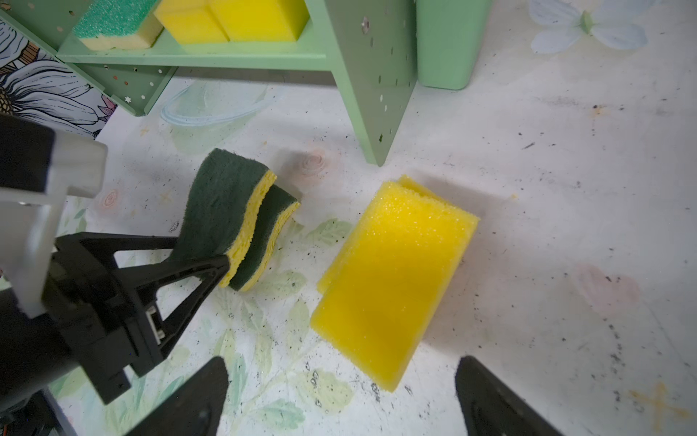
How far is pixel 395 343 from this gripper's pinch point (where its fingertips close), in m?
0.07

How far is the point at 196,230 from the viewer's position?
220 mm

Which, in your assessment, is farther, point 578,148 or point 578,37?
point 578,37

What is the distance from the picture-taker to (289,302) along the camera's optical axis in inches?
9.89

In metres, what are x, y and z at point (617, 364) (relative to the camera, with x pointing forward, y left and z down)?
(0.162, -0.184, 0.083)

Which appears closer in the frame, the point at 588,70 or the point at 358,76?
the point at 358,76

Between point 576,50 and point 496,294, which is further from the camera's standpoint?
point 576,50

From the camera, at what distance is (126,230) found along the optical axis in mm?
378

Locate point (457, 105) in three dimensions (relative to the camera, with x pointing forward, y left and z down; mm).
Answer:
(263, -125, -126)

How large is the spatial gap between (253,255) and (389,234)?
0.15 meters

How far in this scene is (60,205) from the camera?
125mm

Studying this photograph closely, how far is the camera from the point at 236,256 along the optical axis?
216 mm

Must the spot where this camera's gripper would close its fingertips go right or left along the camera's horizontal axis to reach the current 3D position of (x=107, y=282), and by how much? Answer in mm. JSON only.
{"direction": "left", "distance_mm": 141}

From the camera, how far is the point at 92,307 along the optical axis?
0.433 ft

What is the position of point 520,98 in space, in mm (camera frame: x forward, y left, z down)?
(243, -178, -124)

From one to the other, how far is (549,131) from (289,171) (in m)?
0.27

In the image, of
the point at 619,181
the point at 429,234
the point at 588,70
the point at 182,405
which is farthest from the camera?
the point at 588,70

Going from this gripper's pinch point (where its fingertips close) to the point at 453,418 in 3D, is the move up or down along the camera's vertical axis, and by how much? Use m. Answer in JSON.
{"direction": "down", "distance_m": 0.079}

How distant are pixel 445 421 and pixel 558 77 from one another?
309 millimetres

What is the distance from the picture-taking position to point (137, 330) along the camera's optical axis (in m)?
0.15

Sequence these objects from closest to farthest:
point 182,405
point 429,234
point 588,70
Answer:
1. point 182,405
2. point 429,234
3. point 588,70

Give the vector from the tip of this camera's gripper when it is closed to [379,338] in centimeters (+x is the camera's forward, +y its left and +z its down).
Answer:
(5.8, -2.4, 1.3)

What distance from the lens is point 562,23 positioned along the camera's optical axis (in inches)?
10.04

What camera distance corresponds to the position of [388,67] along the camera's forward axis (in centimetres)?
21.5

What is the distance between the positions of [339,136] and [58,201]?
0.24 metres

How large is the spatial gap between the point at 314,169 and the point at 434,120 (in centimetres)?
14.6

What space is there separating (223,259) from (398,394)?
0.18 meters
